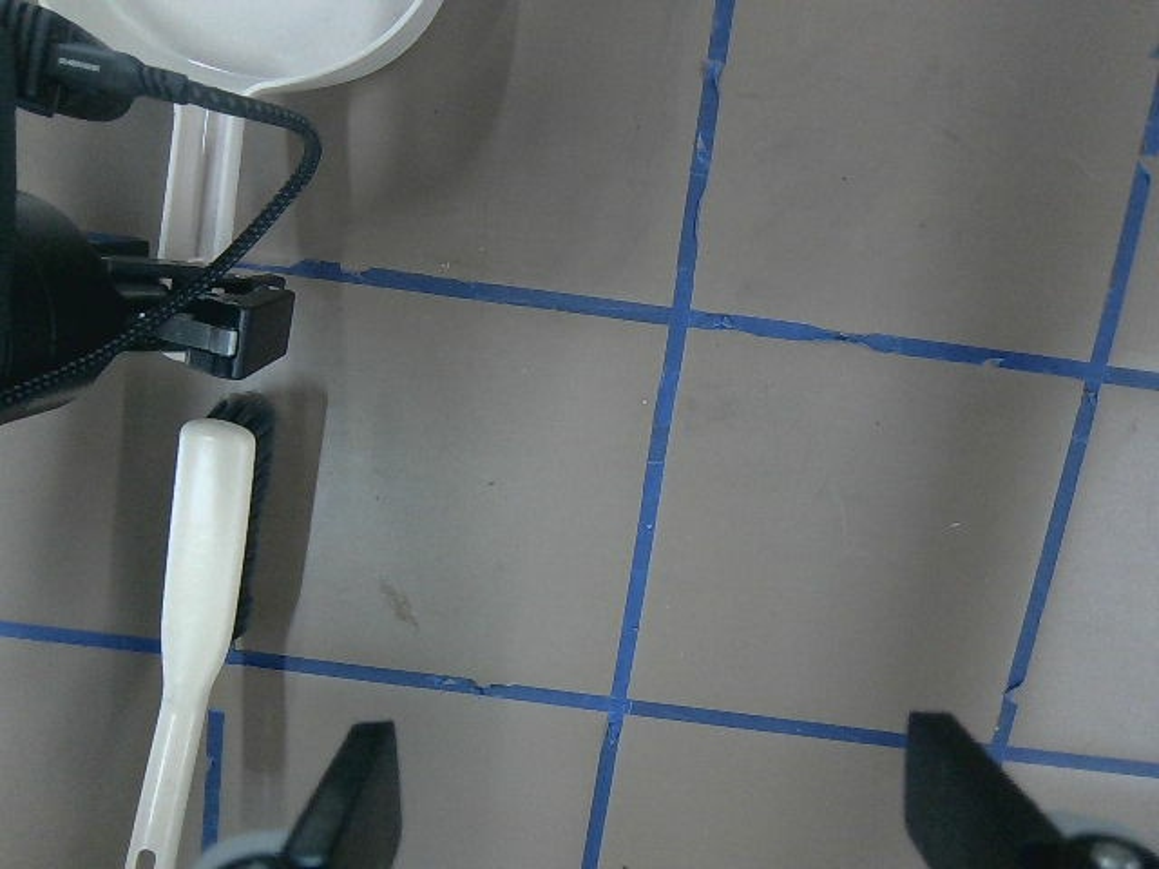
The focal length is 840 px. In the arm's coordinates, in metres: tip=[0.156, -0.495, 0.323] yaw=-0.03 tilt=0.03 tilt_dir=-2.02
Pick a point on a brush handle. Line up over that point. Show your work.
Brush handle: at (214, 453)
Where the gripper would land: (611, 457)
Error right in the picture: about -0.203 m
Error up in the picture: about 0.016 m
Picture right, in the arm's axes = (cos(yaw), sin(yaw)) = (cos(-0.03), sin(-0.03)) = (1.000, -0.030)
Picture up, in the arm's axes = (-sin(yaw), cos(yaw)) = (0.030, 1.000)
Move = error right * picture right + error up * picture up = -0.203 * (1.000, -0.030) + 0.016 * (0.030, 1.000) = (-0.203, 0.022) m
Goal = tip + move = (0.156, -0.495) + (-0.203, 0.022) = (-0.047, -0.473) m
Length of the move = sqrt((-0.203)^2 + 0.022^2) = 0.204 m
Lined up already (within 0.02 m)? 0.204 >= 0.02, so no
